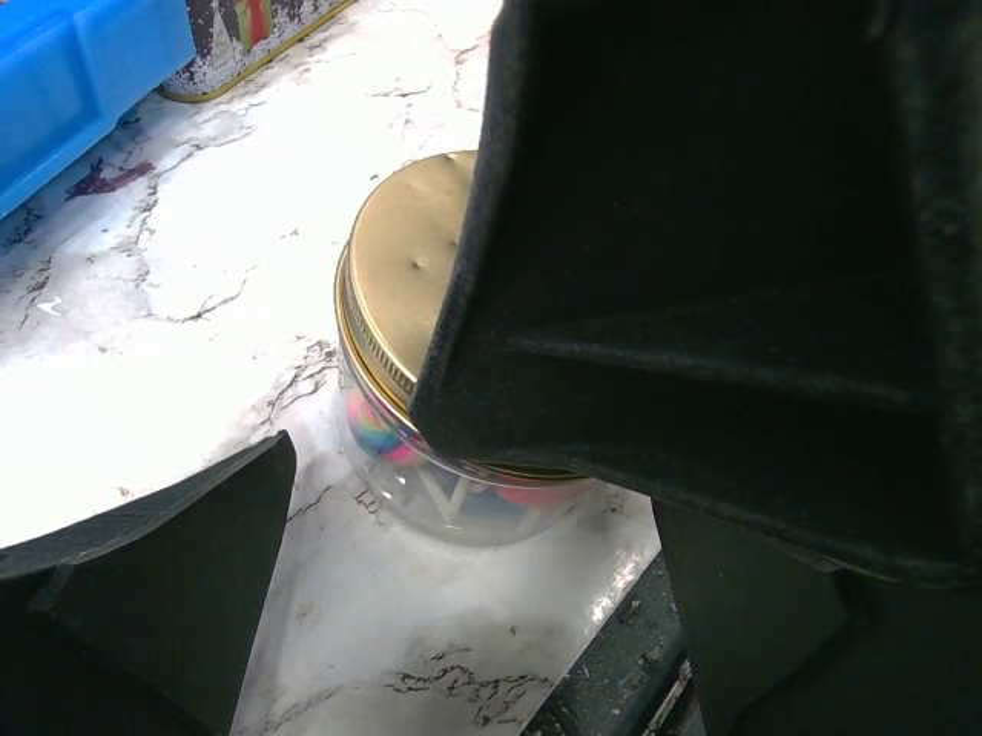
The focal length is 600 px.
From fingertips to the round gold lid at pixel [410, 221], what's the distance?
About 57 millimetres.
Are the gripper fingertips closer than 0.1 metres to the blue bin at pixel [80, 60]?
Nope.
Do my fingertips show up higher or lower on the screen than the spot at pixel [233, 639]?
Higher.
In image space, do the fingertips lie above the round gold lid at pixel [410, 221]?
Nope.
